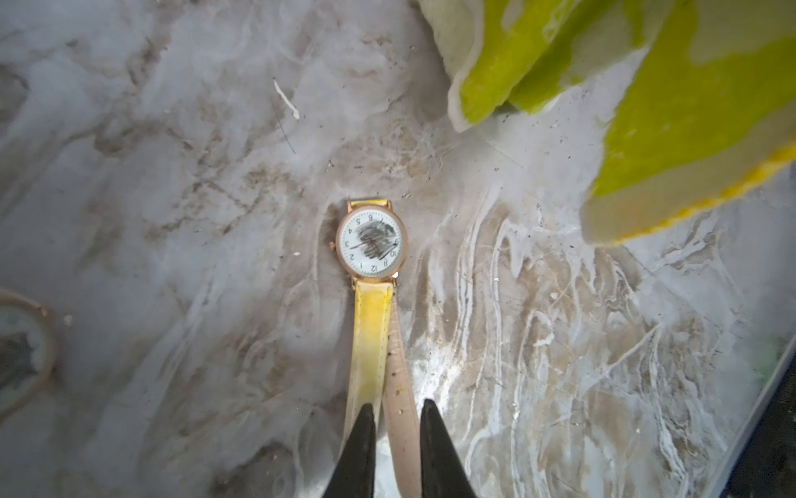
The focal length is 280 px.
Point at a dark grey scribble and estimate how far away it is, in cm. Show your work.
Position in the image: (377, 234)
Edges: (363, 244), (395, 233)
Span in pixels = sqrt((395 - 363)^2 + (244 - 233)^2) = 34 px
Physical span: about 1.5 cm
Depth = focal length * physical span / span in pixels = 280 * 1.5 / 34 = 12.4 cm
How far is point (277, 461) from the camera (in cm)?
10.8
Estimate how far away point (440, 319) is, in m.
0.14
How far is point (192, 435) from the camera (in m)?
0.10
